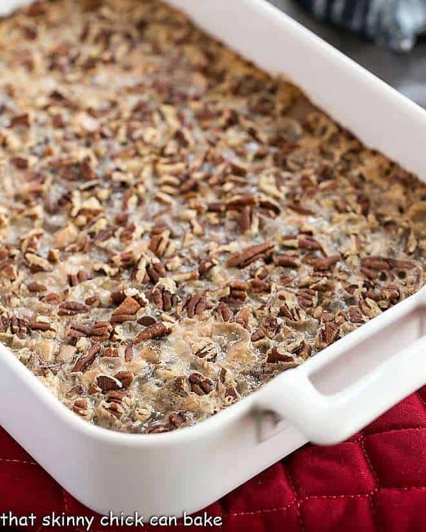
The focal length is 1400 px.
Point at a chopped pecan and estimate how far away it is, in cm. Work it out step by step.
Pixel: (250, 255)
Endpoints: (226, 264), (273, 246)
Apparent span = √((273 - 226)² + (264 - 246)²) = 50 px
Actual span ≈ 2.1 cm
Distance = focal length × actual span / apparent span = 1400 × 2.1 / 50 = 58.8 cm
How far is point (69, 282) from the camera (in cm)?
57.5
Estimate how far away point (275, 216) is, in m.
0.606
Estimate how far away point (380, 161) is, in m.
0.626
